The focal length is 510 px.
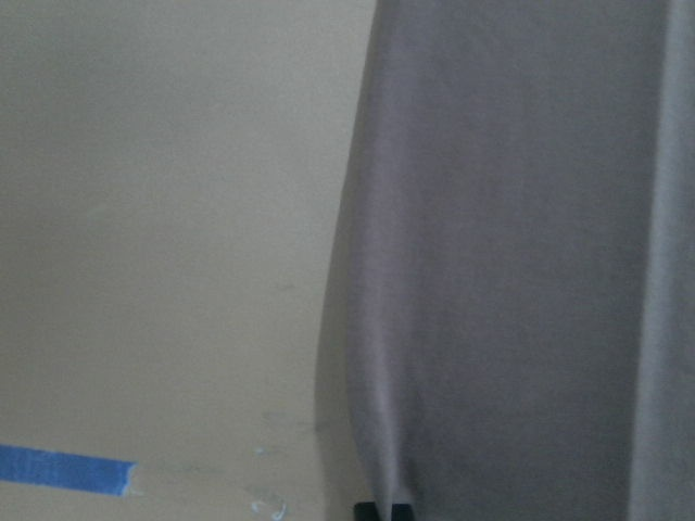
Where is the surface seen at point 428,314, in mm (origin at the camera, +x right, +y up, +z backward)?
(26, -17, -167)

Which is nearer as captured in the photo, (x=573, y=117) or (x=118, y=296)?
(x=118, y=296)

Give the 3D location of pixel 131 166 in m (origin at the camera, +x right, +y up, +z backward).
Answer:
(-0.068, 0.031, -0.160)

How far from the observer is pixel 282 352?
0.159 meters

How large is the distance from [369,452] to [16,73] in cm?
16.3

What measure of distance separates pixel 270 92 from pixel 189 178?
39 mm

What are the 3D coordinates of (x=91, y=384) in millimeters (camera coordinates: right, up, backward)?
(-77, -37, -153)

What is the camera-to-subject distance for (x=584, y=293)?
17.2 cm

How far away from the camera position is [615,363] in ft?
0.560

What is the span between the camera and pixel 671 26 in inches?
7.26

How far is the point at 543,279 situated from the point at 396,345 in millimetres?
55

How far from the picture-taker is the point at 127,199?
159 millimetres

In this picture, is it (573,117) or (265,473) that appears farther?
(573,117)

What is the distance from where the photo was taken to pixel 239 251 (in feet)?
0.527

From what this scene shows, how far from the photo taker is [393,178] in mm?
168

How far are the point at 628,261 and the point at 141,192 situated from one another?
16.4 centimetres

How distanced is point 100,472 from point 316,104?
133 millimetres

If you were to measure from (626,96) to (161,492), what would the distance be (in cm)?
20.4

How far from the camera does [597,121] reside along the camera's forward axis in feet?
0.584

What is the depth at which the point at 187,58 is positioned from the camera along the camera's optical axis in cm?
16.5
